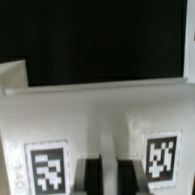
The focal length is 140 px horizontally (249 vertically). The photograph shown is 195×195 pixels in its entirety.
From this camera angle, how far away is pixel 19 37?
0.434ft

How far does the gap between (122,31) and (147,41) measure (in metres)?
0.029

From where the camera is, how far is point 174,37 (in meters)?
0.152

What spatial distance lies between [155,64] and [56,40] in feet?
0.352

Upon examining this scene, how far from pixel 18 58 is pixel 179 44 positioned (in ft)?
0.558

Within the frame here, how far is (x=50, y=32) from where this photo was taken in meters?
0.135

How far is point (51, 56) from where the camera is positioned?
13.9 cm

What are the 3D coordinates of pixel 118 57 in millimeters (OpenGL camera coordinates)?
(20, 23, -148)

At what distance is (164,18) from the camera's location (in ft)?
0.486

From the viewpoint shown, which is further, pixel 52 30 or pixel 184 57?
pixel 184 57

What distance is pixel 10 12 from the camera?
128mm

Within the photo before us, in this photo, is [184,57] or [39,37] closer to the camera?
[39,37]

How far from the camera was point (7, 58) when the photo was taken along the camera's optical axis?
134 millimetres

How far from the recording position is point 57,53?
139mm

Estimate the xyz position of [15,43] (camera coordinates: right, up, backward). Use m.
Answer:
(-0.080, 0.029, -0.132)

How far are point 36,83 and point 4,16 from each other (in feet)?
0.145

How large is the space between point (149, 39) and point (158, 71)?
2.3 centimetres

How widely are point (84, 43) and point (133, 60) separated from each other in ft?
0.176

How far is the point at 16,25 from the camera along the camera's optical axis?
130 millimetres

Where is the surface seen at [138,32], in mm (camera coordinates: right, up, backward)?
(42, 38, -146)
